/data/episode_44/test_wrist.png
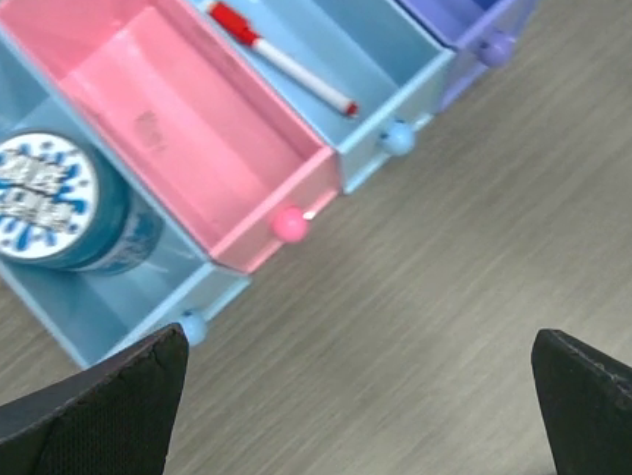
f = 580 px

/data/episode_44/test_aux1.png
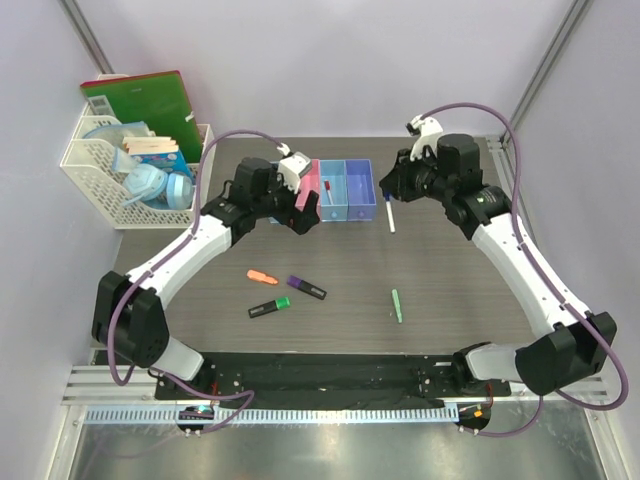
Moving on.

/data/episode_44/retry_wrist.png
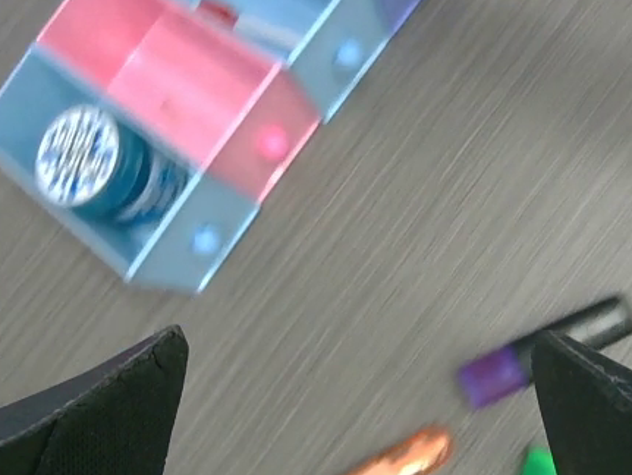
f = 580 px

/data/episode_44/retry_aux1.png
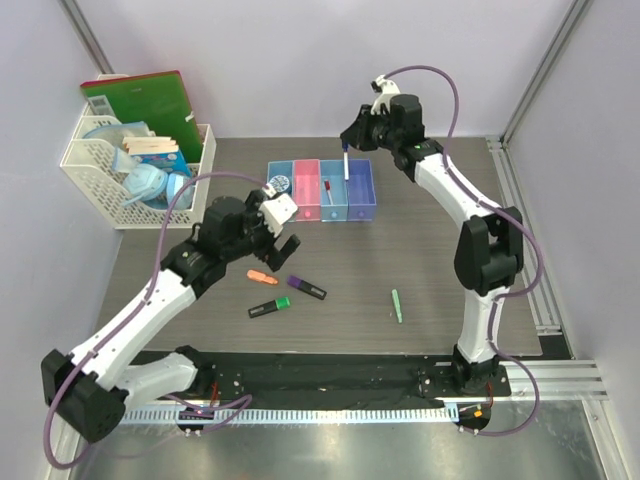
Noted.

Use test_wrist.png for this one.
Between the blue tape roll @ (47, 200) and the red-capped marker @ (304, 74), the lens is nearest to the blue tape roll.
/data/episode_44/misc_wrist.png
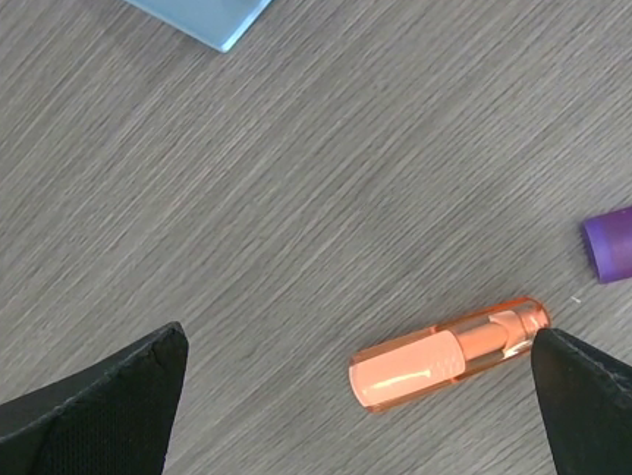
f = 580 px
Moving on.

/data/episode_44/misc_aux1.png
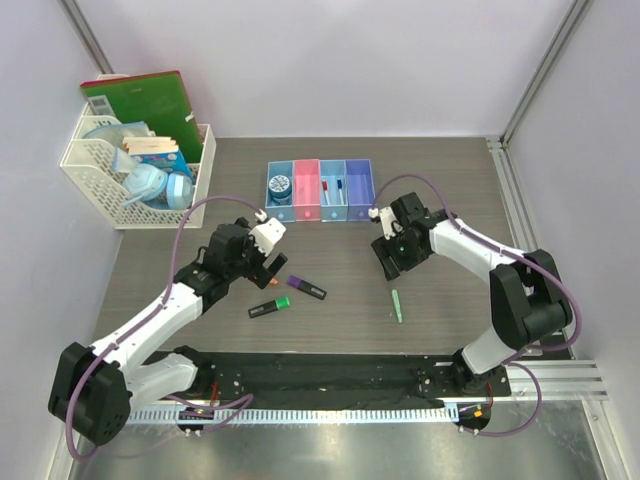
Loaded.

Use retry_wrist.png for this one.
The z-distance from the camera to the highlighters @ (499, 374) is 12.4 in.
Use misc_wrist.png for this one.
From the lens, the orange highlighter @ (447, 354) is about 8.8 in away.
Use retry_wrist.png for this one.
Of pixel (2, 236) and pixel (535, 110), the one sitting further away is pixel (2, 236).
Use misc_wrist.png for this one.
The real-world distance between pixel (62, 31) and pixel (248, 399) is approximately 8.5 in.
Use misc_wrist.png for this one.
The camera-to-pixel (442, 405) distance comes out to 9.3 in.
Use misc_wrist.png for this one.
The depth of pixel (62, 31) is 12.7 in.
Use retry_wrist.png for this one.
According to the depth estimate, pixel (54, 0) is 20.1 in from the camera.
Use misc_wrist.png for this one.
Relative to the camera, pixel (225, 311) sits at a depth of 10.9 in.
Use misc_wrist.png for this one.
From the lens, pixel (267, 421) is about 10.5 in away.
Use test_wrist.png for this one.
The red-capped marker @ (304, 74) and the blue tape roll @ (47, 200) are 6.1 in apart.
